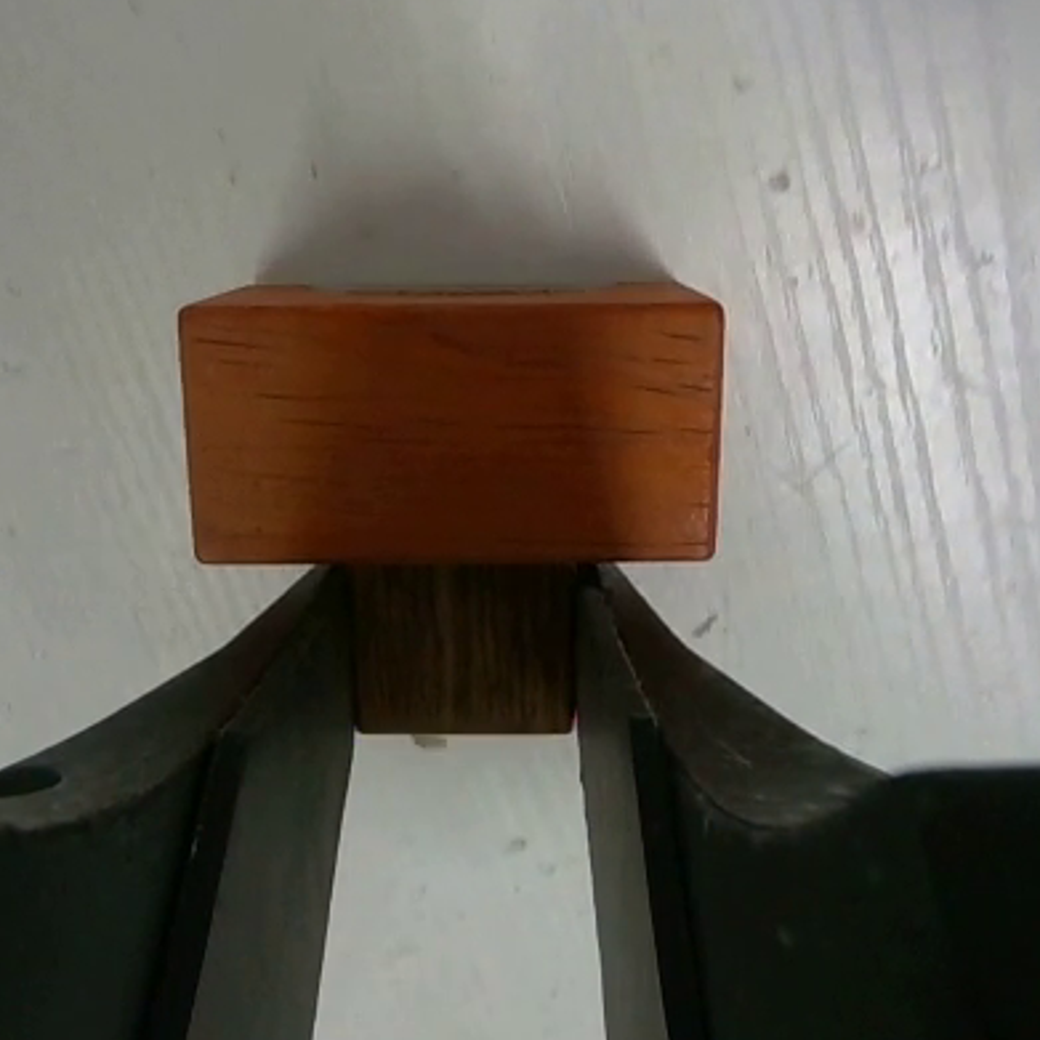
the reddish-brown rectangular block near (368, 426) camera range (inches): 4.5
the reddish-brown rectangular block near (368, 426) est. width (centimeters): 3.0
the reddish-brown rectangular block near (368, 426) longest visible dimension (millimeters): 58
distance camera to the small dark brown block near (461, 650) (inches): 5.3
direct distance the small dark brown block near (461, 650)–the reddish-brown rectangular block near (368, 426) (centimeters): 3.6
